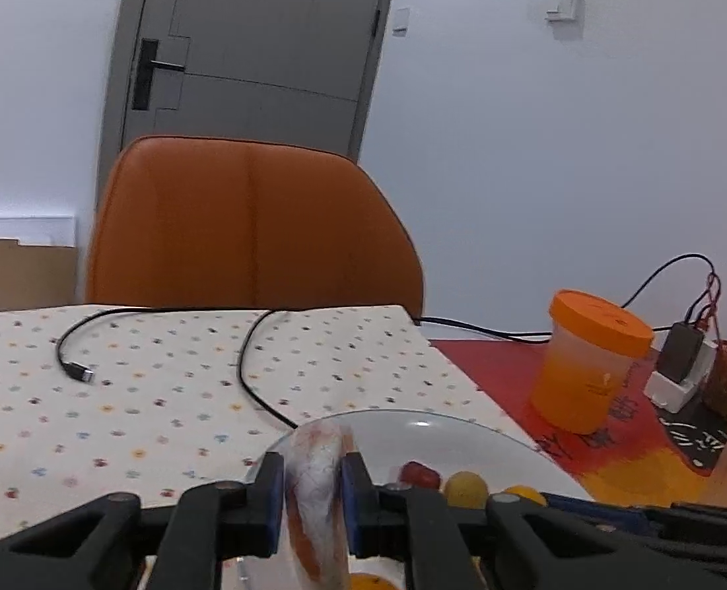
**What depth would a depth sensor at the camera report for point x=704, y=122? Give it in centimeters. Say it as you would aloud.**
sixty-five centimetres

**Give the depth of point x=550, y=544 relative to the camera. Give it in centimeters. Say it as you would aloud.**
eight centimetres

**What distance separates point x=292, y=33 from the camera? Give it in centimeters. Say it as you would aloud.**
one hundred forty-six centimetres

